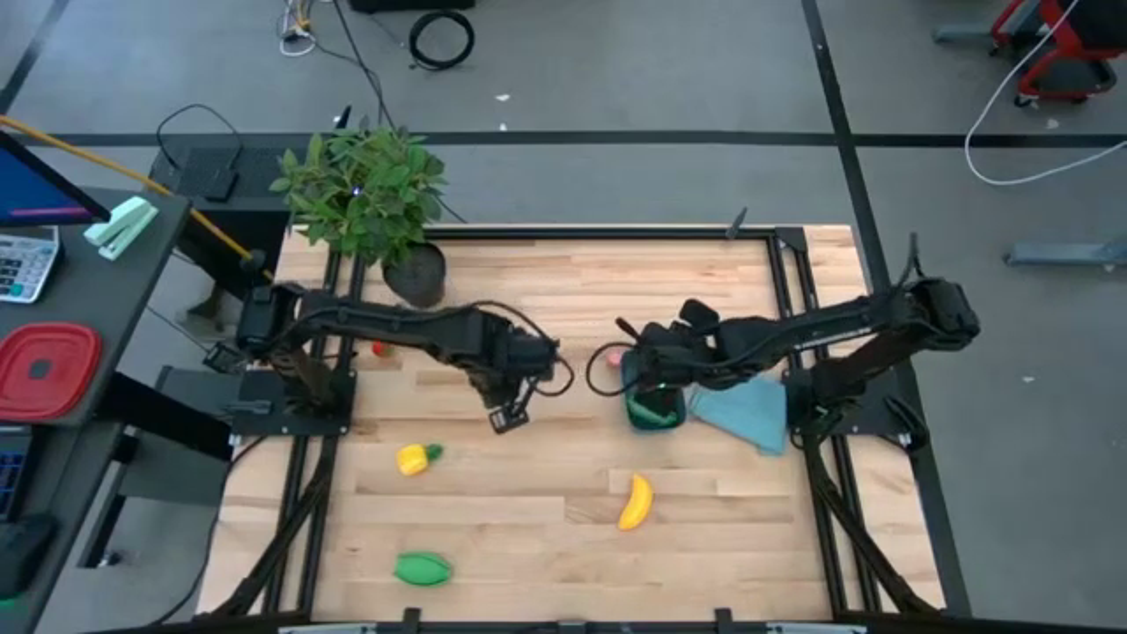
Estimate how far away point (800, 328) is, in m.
0.693
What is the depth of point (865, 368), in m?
0.825
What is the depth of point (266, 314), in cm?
67.5
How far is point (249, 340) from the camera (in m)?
0.669
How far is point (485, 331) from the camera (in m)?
0.713
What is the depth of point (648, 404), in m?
0.863
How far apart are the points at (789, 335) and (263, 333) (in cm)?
63.8
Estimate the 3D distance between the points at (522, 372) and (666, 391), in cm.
24.5
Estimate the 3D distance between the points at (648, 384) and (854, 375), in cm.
34.0
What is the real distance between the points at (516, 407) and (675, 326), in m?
0.283
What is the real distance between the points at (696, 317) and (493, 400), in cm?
34.0
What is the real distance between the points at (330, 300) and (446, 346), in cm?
14.5
